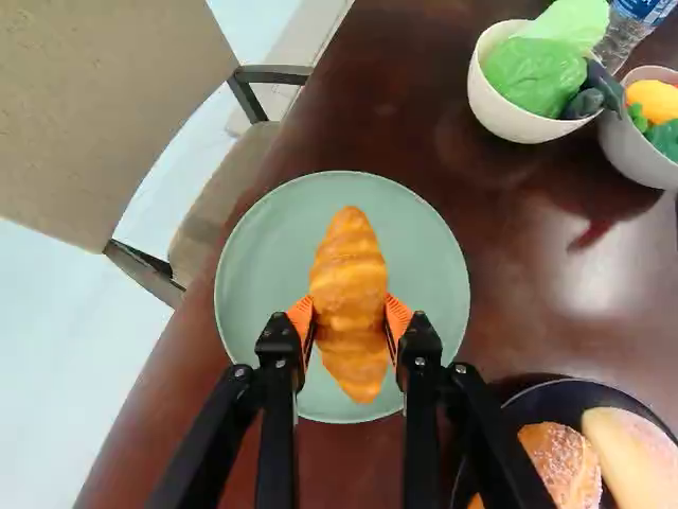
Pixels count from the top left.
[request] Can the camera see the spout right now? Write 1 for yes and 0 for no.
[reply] 0
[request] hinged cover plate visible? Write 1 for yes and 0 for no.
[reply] 0
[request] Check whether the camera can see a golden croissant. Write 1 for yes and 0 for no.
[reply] 1
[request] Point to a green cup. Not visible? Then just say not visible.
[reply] not visible
